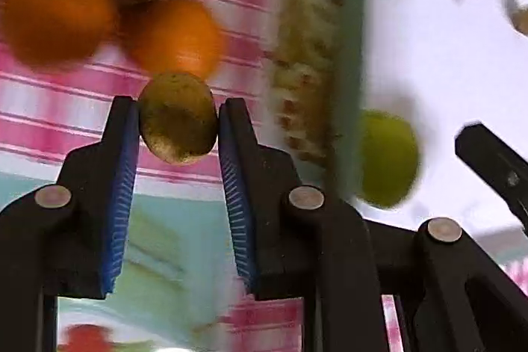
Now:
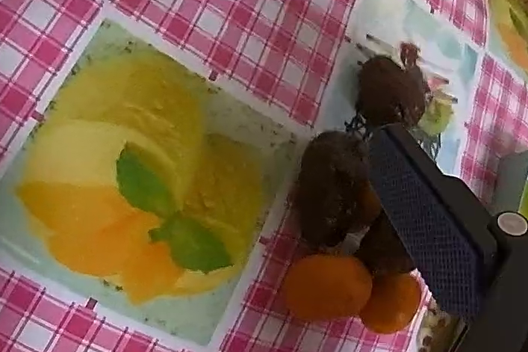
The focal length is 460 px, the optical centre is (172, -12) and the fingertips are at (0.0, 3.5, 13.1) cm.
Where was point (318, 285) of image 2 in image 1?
[29, 16]
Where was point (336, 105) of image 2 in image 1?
out of view
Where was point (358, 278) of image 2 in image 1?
out of view
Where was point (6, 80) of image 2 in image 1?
out of view
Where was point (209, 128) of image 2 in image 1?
out of view
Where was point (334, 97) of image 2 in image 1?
out of view
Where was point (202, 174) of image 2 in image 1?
out of view
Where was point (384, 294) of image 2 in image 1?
[152, 27]
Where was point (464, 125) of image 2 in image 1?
out of view
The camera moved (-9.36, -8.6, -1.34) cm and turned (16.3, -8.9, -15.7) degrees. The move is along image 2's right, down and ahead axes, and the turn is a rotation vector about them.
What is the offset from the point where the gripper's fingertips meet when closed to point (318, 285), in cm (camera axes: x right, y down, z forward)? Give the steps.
Same point in image 1: (29, 16)
Lens distortion: too large to triangulate
Estimated depth ~ 15.5 cm
Right of the camera ~ 6.1 cm
Down from the camera ~ 12.3 cm
Offset = (right, down, depth) - fingertips = (6.1, 12.3, 15.5) - (0.0, 3.5, 13.1) = (6.1, 8.8, 2.4) cm
Would the fingertips close on that exact spot? no
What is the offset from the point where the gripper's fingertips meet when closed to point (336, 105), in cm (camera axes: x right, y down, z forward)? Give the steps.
Same point in image 1: out of view, so can't triangulate
Estimated depth ~ 23.1 cm
Right of the camera ~ 8.8 cm
Down from the camera ~ 6.3 cm
Offset = (right, down, depth) - fingertips = (8.8, 6.3, 23.1) - (0.0, 3.5, 13.1) = (8.8, 2.8, 10.0) cm
Would the fingertips close on that exact spot? no
